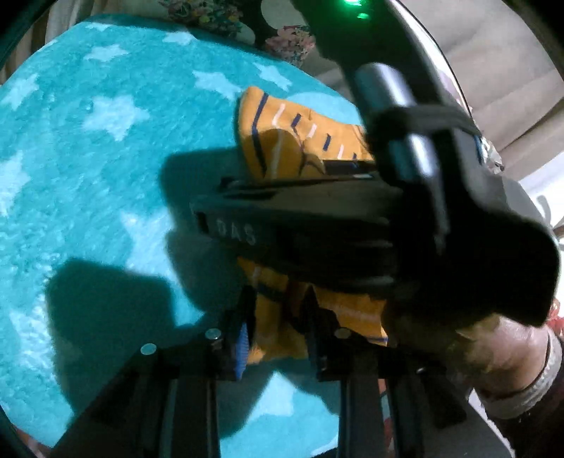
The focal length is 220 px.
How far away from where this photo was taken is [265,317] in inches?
4.78

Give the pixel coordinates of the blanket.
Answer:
[88, 159]

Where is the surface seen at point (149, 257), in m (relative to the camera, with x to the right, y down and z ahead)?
(-0.074, 0.013, 0.108)

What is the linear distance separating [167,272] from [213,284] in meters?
0.03

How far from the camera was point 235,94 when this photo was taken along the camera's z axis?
18.3 centimetres

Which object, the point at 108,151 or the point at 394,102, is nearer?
the point at 394,102

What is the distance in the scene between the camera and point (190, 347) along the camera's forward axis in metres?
0.07

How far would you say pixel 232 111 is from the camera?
174 mm

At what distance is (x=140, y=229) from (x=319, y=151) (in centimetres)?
17.8

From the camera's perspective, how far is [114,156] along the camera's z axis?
0.11 m

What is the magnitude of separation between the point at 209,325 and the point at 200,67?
0.24m

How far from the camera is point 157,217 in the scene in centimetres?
11.6

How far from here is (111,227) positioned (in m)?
0.10

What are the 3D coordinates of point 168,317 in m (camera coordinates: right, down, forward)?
(-0.062, 0.046, 0.103)

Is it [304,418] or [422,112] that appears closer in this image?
[422,112]

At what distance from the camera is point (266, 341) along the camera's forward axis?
0.399 ft

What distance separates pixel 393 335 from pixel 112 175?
17.9 centimetres
